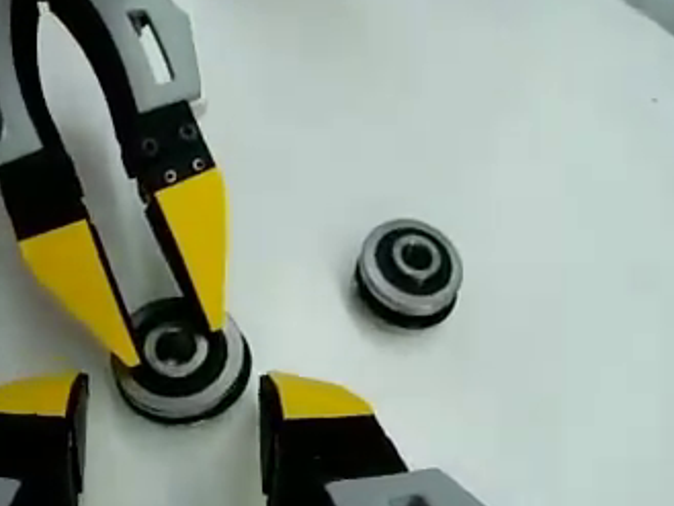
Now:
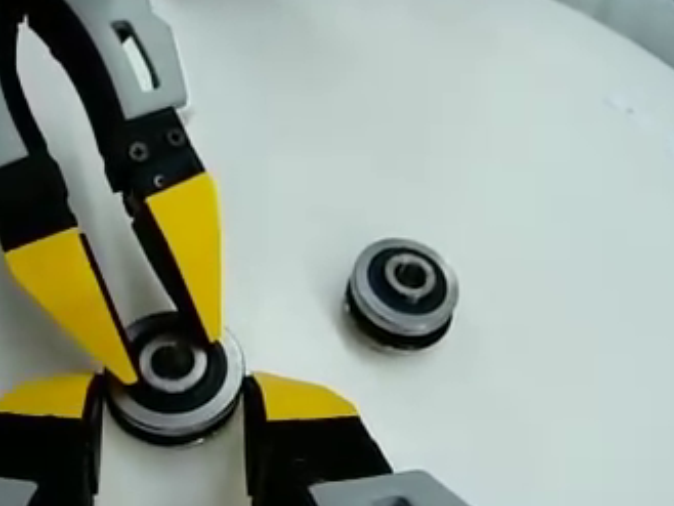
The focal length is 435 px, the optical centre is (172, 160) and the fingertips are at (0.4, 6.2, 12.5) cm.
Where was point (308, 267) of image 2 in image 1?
[319, 243]
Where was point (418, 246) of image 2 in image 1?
[426, 227]
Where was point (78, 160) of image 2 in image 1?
[96, 143]
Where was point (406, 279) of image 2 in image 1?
[413, 260]
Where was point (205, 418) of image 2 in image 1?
[206, 401]
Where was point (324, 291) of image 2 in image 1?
[334, 268]
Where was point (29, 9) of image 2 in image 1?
out of view
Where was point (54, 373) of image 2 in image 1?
[50, 366]
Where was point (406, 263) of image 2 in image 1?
[413, 244]
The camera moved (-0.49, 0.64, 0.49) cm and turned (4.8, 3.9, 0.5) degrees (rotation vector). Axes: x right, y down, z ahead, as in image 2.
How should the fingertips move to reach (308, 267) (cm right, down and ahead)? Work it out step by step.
Match in image 1: (319, 243)
Lens distortion: too large to triangulate
Estimated depth ≈ 16.5 cm
Right of the camera ≈ 5.4 cm
Down from the camera ≈ 4.3 cm
From the fingertips = (right, down, depth) − fingertips = (5.4, 4.3, 16.5) − (0.4, 6.2, 12.5) = (5.0, -1.9, 4.0) cm
Between the fingers? no
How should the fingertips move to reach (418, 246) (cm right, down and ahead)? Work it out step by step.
Match in image 1: (426, 227)
Lens distortion: too large to triangulate
Estimated depth ≈ 14.4 cm
Right of the camera ≈ 9.4 cm
Down from the camera ≈ 3.3 cm
From the fingertips = (right, down, depth) − fingertips = (9.4, 3.3, 14.4) − (0.4, 6.2, 12.5) = (9.0, -2.9, 1.9) cm
Between the fingers? no
